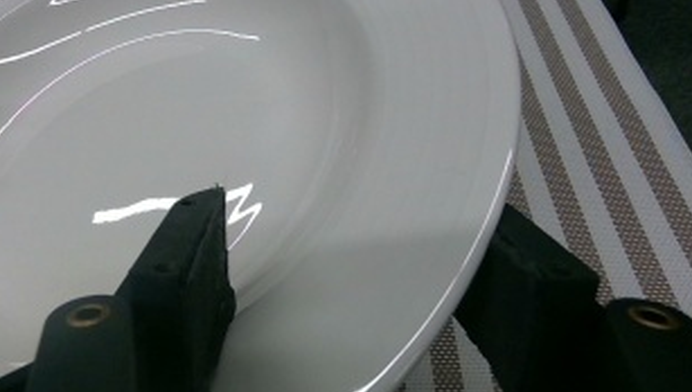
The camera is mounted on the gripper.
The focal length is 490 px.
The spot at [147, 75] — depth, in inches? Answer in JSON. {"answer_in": 6.3}
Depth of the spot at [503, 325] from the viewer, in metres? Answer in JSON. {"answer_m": 0.078}
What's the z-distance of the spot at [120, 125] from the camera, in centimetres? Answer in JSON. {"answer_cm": 15.4}
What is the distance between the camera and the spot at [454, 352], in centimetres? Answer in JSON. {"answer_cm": 20.8}
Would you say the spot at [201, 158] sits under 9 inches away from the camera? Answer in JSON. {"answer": true}
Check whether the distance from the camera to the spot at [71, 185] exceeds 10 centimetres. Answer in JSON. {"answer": true}
